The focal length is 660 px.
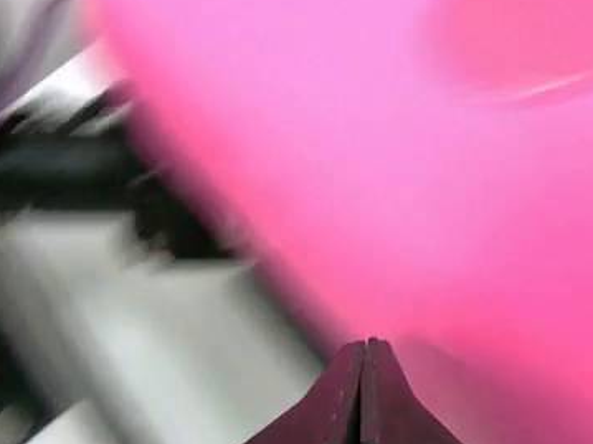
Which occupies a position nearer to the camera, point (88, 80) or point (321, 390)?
point (321, 390)

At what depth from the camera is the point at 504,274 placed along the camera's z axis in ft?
0.520

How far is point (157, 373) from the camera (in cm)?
45.1

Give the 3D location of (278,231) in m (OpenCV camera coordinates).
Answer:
(-0.005, 0.003, 0.190)

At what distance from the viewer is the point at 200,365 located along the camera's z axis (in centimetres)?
44.3

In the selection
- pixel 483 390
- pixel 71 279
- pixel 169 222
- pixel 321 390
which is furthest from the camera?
pixel 71 279

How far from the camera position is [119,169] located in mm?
367

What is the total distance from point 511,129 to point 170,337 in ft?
1.113

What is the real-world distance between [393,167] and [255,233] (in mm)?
45

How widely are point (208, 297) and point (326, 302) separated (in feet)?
1.010

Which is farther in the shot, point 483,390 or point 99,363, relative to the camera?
point 99,363

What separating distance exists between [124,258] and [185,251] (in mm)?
143

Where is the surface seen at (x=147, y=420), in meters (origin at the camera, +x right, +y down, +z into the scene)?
(-0.096, 0.129, 0.433)

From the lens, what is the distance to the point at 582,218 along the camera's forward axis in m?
0.158

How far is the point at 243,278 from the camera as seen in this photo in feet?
1.552

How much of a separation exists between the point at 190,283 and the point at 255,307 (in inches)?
2.30

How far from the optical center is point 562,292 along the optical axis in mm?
151

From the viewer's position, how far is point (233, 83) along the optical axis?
0.723 feet

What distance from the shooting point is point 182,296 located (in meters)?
0.480

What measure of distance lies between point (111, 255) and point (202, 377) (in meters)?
0.141

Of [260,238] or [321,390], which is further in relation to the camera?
[260,238]

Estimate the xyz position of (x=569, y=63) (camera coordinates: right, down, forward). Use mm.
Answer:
(78, -46, 181)

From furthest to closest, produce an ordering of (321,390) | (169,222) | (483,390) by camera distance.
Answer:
(169,222)
(483,390)
(321,390)
